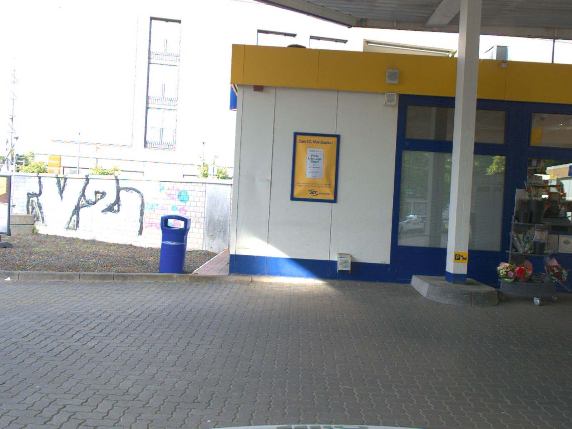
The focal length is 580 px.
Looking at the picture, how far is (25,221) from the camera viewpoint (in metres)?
18.2

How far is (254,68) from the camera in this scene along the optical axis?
9.10m

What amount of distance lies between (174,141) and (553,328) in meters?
35.3

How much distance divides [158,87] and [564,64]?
33.6 meters

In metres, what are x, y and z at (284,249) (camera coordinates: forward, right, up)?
(9.25, -0.03, -0.54)

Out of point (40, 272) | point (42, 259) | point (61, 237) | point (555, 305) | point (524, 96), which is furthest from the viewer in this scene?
point (61, 237)

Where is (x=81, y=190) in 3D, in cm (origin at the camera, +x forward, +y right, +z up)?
(1705, -602, 69)

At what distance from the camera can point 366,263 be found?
30.4 feet

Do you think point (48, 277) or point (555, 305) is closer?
point (555, 305)

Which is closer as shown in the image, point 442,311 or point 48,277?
point 442,311

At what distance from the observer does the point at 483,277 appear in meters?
9.27

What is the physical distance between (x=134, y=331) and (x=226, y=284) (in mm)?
2870

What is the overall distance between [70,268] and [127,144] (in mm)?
30453

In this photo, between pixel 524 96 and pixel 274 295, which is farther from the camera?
pixel 524 96

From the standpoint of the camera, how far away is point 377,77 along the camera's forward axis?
913cm

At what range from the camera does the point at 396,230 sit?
9.26m

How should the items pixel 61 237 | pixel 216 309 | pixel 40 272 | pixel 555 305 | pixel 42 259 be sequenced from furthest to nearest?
pixel 61 237 > pixel 42 259 > pixel 40 272 > pixel 555 305 > pixel 216 309

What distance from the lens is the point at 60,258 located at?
11.1 m

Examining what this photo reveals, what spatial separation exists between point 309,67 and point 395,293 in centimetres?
360

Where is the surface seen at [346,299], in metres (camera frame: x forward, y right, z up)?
(8.07, 0.85, -1.14)

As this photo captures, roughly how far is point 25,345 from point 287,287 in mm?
3992

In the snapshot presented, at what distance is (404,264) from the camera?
9.29 metres

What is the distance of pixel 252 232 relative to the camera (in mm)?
9246
